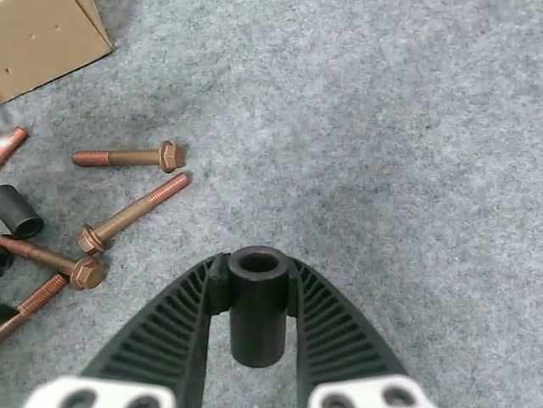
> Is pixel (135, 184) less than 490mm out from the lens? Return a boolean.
true
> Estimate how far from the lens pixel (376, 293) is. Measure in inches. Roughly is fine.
8in
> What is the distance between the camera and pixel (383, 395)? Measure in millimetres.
74mm
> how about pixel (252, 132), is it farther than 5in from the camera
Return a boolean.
true
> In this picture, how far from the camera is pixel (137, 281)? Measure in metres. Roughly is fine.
0.23m
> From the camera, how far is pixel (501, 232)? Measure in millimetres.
219mm
